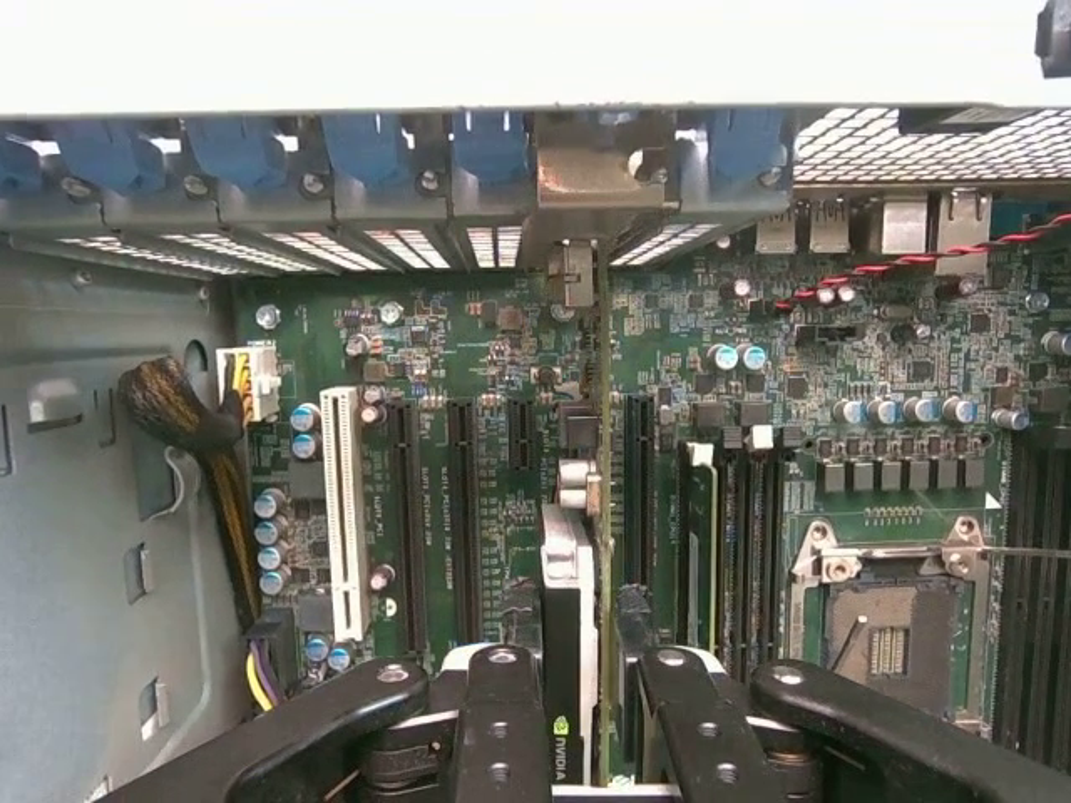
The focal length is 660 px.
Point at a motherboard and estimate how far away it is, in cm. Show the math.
Location: (812, 450)
Edge pixels: (251, 470), (1008, 490)
Size in the image = sqrt((1008 - 251)**2 + (490 - 470)**2) = 757 px
Real size ~ 27.5 cm
Distance = focal length * real size / size in the image = 660 * 27.5 / 757 = 24.0 cm
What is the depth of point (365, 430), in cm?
22.9
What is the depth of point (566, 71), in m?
0.077
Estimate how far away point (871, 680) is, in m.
0.247
